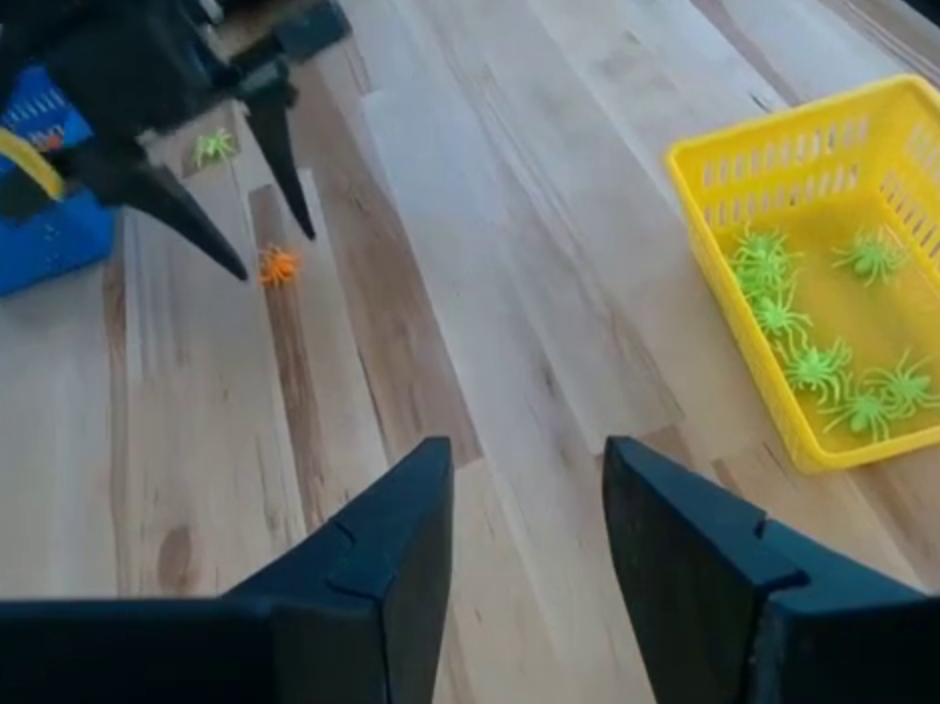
### You're looking through the wrist camera. How would you move to aim straight at the yellow basket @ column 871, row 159?
Options: right by 17.0 centimetres / down by 3.5 centimetres | left by 17.0 centimetres / down by 3.5 centimetres | right by 17.0 centimetres / up by 3.5 centimetres | left by 17.0 centimetres / up by 3.5 centimetres
right by 17.0 centimetres / up by 3.5 centimetres

### Compute the lateral displacement of the spider @ column 875, row 259 from the center of the fingertips.
Options: right by 16.9 centimetres | left by 16.9 centimetres
right by 16.9 centimetres

### In gripper-forward terms, how far away is the yellow basket from the tips?
Options: 13.0 centimetres | 7.9 centimetres | 4.8 centimetres | 21.4 centimetres
21.4 centimetres

### Still short of the spider @ column 875, row 259 after the jaws advance 30 centimetres straight ahead?
Options: No | Yes
No

